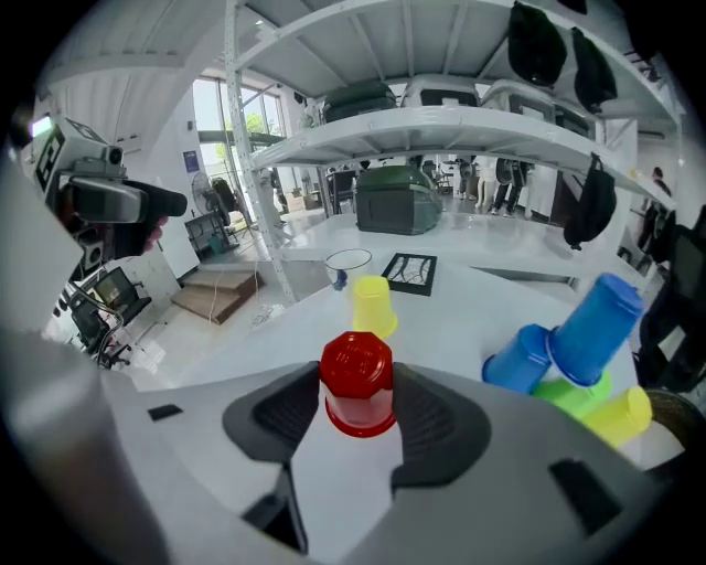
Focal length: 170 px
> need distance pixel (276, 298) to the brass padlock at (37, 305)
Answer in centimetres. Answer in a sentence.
I'd need a view that shows the brass padlock, and this one doesn't.
> Estimate the distance between the camera and the red cup. Answer in centimetres. Answer in a sentence.
By my estimate, the red cup is 9.1 centimetres from the camera.
